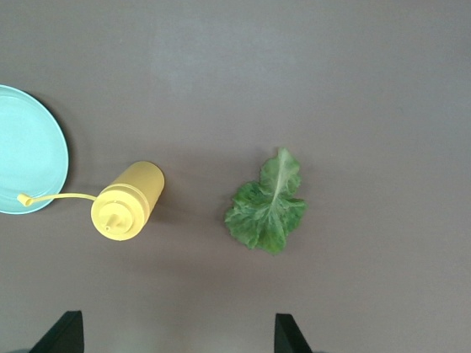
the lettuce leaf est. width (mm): 107
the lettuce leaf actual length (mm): 157
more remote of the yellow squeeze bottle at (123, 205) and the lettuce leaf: lettuce leaf
